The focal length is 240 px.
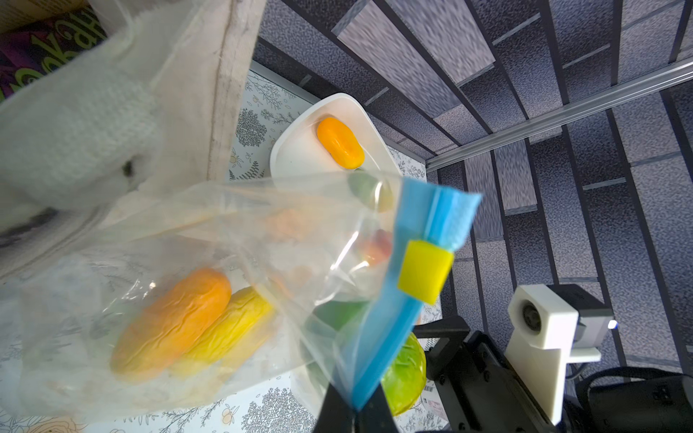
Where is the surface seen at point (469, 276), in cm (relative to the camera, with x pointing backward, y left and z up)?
(-76.4, -37.4, -18.2)

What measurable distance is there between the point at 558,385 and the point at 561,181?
666 mm

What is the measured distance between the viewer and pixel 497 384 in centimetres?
18.2

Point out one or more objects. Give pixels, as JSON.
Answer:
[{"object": "clear crinkly zip-top bag", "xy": [187, 243]}]

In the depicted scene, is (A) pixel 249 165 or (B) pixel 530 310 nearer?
(B) pixel 530 310

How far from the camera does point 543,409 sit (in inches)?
6.32

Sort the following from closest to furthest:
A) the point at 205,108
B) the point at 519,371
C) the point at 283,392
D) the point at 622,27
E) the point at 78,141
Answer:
the point at 78,141, the point at 205,108, the point at 519,371, the point at 283,392, the point at 622,27

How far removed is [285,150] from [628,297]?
0.773 m

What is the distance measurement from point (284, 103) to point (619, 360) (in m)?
0.861

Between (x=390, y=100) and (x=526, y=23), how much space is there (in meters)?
0.271

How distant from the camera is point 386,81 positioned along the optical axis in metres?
0.525

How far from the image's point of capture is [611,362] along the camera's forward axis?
53.1cm

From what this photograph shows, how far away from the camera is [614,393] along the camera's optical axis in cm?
15.6

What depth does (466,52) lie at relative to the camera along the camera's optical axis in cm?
46.9

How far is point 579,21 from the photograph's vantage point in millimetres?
421

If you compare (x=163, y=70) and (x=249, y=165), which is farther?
(x=249, y=165)

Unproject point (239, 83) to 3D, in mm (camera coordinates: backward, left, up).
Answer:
(-135, 61, 68)

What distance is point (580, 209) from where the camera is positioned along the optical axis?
601mm
